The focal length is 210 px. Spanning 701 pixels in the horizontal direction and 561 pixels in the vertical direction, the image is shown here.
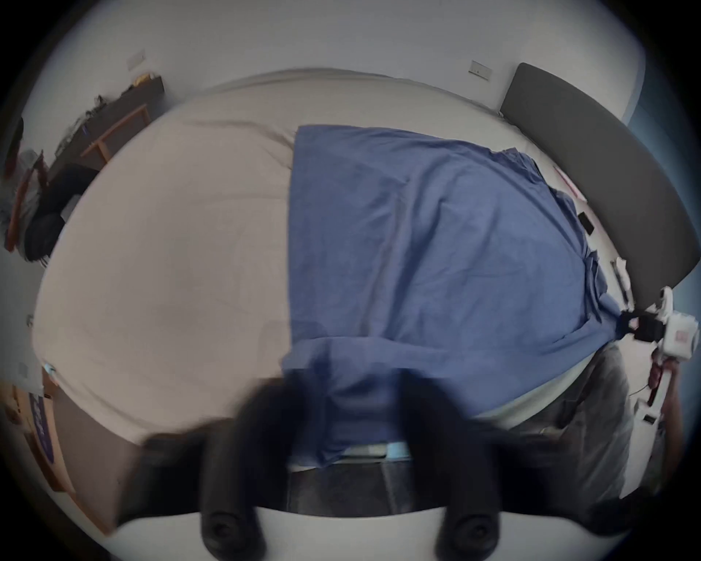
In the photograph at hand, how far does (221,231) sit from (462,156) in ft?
1.393

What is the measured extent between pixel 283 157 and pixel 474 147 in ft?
1.328

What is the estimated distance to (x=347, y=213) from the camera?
215 millimetres

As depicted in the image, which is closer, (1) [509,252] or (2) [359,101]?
(1) [509,252]

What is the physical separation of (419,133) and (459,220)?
251 millimetres

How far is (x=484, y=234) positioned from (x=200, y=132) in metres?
0.550

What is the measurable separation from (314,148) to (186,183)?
193 millimetres

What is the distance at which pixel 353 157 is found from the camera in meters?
0.259

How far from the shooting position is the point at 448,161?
29.7cm

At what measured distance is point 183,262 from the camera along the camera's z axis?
162 mm

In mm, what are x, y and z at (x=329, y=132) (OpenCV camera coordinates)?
(-37, -252, 291)

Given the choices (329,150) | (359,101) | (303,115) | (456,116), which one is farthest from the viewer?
(456,116)

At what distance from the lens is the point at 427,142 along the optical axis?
321 millimetres

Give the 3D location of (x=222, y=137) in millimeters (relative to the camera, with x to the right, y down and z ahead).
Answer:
(-234, -263, 270)

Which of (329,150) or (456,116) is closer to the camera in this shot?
(329,150)

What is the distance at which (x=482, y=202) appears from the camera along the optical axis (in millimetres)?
255

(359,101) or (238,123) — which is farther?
(359,101)

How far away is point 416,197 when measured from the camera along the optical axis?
0.232m

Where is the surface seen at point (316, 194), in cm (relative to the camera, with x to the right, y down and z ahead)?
(-3.8, -9.8, 21.9)

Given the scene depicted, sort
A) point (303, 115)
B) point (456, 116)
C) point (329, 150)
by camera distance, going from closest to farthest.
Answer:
1. point (329, 150)
2. point (303, 115)
3. point (456, 116)

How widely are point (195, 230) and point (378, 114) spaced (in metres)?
0.431

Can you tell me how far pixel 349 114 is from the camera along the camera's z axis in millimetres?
345

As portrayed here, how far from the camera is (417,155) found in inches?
11.32
